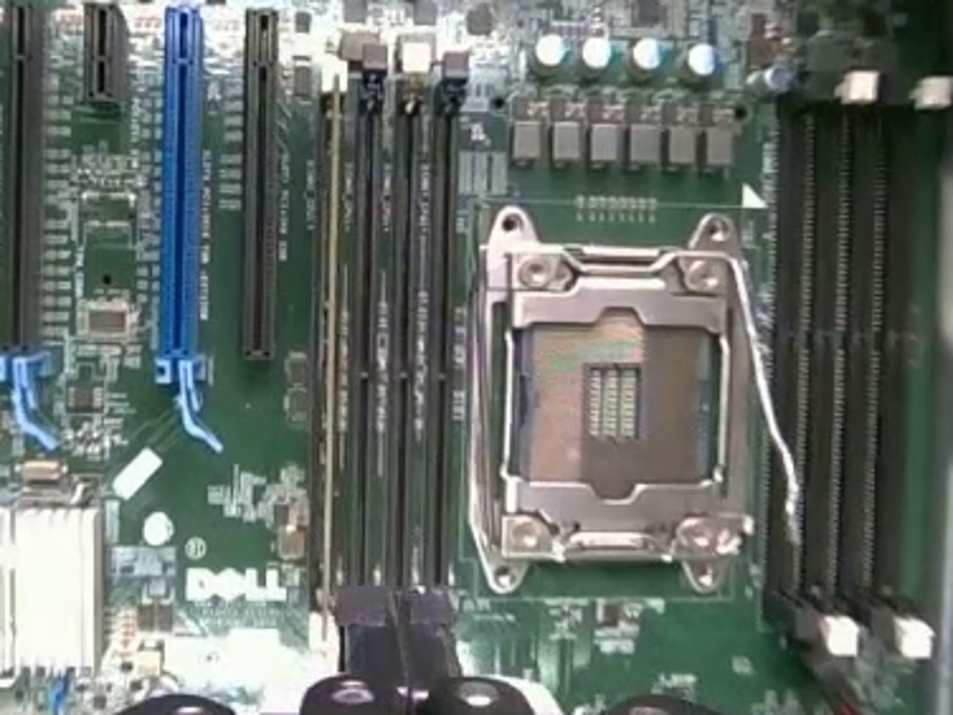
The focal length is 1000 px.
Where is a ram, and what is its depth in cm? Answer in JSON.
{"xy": [335, 330], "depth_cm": 26.5}
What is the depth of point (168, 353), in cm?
25.5
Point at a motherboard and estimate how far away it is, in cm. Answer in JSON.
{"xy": [122, 457], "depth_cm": 26.5}
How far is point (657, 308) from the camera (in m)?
0.267
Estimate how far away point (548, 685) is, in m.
0.271
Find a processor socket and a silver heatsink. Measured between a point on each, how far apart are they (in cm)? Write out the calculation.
Processor socket: at (614, 381), depth ≈ 26.9 cm
Silver heatsink: at (11, 586), depth ≈ 25.5 cm
Difference across the image ≈ 16.7 cm
Depth difference = 26.9 - 25.5 = 1.4 cm
Straight-line distance = sqrt(difference across the image^2 + depth difference^2) = sqrt(16.7^2 + 1.4^2) = 16.8 cm
